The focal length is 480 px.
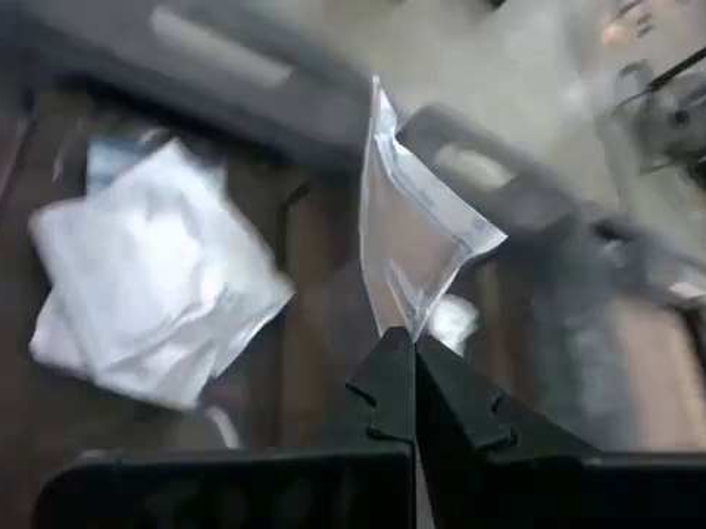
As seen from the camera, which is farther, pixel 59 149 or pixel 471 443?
pixel 59 149

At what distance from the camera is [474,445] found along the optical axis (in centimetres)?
6.1

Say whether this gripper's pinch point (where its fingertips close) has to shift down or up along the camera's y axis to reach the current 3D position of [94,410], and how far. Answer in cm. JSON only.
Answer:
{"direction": "down", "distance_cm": 3.3}

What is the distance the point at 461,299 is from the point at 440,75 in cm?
209.7

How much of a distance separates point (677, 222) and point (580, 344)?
3414 millimetres

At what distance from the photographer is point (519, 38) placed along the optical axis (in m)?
2.847

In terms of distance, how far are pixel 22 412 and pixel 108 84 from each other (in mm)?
137

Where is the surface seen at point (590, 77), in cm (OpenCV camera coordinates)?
(166.7, -131.6, 326.5)

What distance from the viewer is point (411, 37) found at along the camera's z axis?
216.2cm

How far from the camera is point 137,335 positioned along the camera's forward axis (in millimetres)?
175

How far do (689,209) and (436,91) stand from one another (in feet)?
7.725

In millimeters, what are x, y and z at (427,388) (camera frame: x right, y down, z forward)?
(13, 22, 84)

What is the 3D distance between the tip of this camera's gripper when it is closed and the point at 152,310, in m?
0.113

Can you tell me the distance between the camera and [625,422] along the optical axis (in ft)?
1.098

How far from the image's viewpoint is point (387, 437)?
0.201 feet

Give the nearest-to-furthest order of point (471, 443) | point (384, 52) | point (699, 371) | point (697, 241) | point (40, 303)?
point (471, 443)
point (40, 303)
point (699, 371)
point (384, 52)
point (697, 241)

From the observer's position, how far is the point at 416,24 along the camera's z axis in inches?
87.78

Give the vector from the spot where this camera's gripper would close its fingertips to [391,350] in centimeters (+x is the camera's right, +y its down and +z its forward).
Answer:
(-0.7, -0.3, -1.5)

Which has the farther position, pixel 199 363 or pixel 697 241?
pixel 697 241

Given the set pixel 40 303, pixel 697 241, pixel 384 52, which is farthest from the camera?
pixel 697 241

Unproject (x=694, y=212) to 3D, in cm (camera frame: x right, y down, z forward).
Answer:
(244.9, -37.4, 328.4)

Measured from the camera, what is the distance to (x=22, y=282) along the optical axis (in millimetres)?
177

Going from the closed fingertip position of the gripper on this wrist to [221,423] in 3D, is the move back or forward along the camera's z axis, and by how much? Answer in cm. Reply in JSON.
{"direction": "forward", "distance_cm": 8.9}

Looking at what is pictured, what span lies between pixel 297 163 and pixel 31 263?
13.2 centimetres

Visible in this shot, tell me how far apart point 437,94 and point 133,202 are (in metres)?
2.105

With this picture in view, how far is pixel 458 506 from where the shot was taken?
0.070 meters
